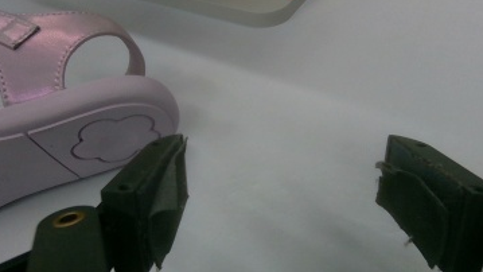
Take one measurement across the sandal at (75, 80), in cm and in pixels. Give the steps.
Actual span ≈ 7.7 cm
Edge pixels: (75, 12), (75, 179)
Apparent span = 179 - 12 = 167 px
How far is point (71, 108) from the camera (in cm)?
10.9
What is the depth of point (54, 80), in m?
0.113
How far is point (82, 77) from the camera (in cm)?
20.6
